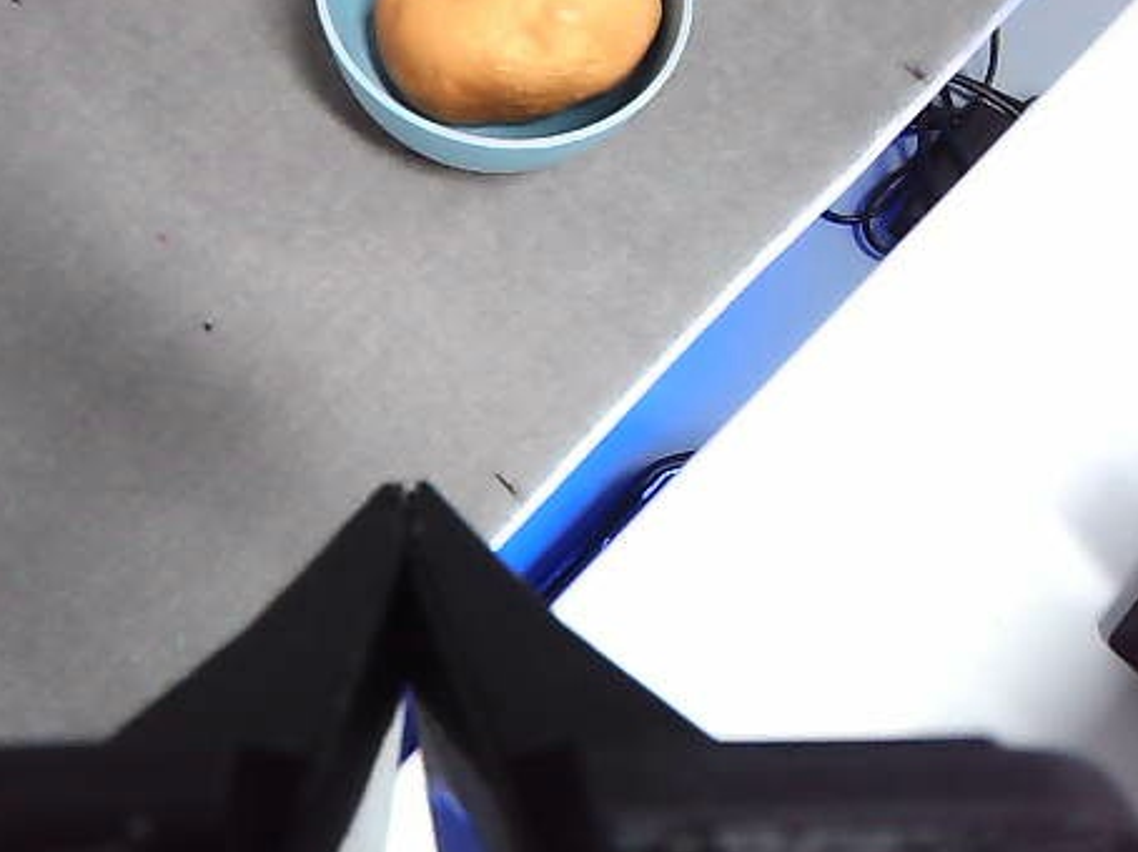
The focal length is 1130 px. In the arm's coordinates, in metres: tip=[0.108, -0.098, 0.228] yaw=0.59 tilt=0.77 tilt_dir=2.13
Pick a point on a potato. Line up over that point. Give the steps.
Potato: at (517, 21)
Going straight down, the gripper lands at: (393, 704)
Gap right in the picture ~ 0.039 m
Gap up in the picture ~ 0.194 m
Picture right, in the arm's axes = (cos(yaw), sin(yaw)) = (cos(0.59), sin(0.59)) = (0.831, 0.556)
Picture up, in the arm's axes = (-sin(yaw), cos(yaw)) = (-0.556, 0.831)
Move = gap right * picture right + gap up * picture up = 0.039 * (0.831, 0.556) + 0.194 * (-0.556, 0.831) = (-0.075, 0.183) m
Target = tip + move = (0.108, -0.098) + (-0.075, 0.183) = (0.033, 0.085) m
Length of the move = sqrt((-0.075)**2 + 0.183**2) = 0.198 m
Already lined up (within 0.02 m)? 0.198 >= 0.02, so no
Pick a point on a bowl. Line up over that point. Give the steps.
Bowl: at (359, 66)
Going straight down, the gripper lands at: (393, 704)
Gap right in the picture ~ -0.010 m
Gap up in the picture ~ 0.201 m
Picture right, in the arm's axes = (cos(yaw), sin(yaw)) = (cos(0.59), sin(0.59)) = (0.831, 0.556)
Picture up, in the arm's axes = (-sin(yaw), cos(yaw)) = (-0.556, 0.831)
Move = gap right * picture right + gap up * picture up = -0.010 * (0.831, 0.556) + 0.201 * (-0.556, 0.831) = (-0.120, 0.161) m
Target = tip + move = (0.108, -0.098) + (-0.120, 0.161) = (-0.012, 0.063) m
Length of the move = sqrt((-0.120)**2 + 0.161**2) = 0.201 m
Already lined up (within 0.02 m)? 0.201 >= 0.02, so no
